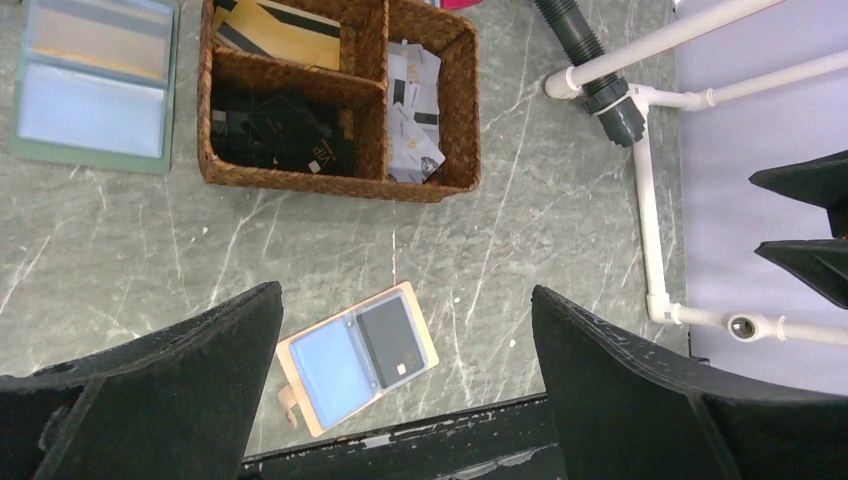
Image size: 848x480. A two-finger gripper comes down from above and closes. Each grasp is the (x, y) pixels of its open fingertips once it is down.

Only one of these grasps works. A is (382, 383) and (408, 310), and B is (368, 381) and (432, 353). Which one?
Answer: B

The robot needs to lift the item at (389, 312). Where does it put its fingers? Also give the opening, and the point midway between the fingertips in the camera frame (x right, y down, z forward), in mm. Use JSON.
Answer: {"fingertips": [[358, 360], [425, 326]], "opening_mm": 87, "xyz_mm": [-32, 110, 478]}

